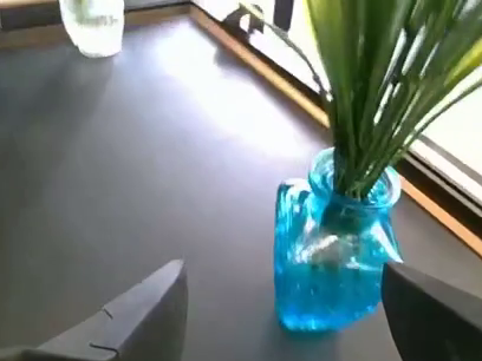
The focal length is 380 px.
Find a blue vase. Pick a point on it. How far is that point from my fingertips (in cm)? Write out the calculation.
Where the fingertips would meet: at (300, 277), depth ≈ 10.9 cm
Blue vase: at (334, 242), depth ≈ 19.0 cm
Forward = object depth - fingertip depth = 19.0 - 10.9 = 8.1 cm
Right of the fingertips ≈ 2.5 cm
Down from the fingertips ≈ -0.4 cm
Distance = sqrt(forward^2 + right^2 + down^2) = sqrt(8.1^2 + 2.5^2 + (-0.4)^2) = 8.5 cm
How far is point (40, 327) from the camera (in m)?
0.259
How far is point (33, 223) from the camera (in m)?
0.314
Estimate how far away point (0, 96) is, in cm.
42.3
